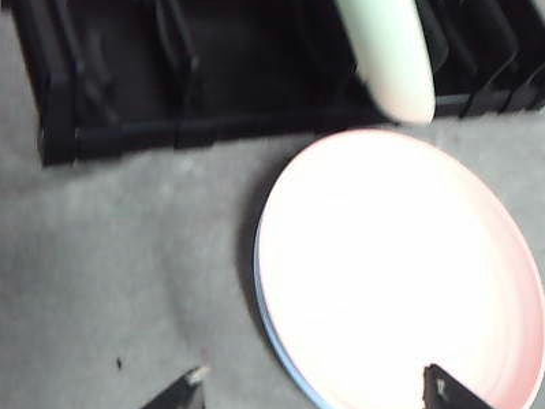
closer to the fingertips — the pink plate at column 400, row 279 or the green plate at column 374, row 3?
green plate
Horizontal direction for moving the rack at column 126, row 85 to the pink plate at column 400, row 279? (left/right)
right
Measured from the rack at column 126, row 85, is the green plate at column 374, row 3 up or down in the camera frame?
up
